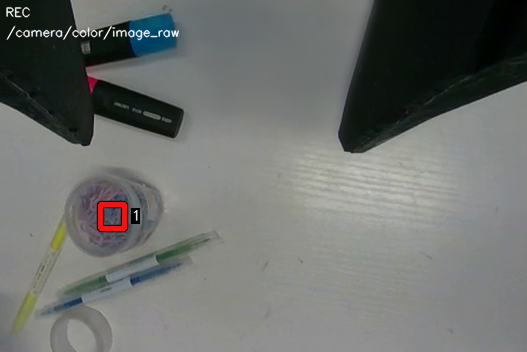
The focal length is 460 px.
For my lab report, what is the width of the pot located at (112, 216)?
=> 7.3 cm
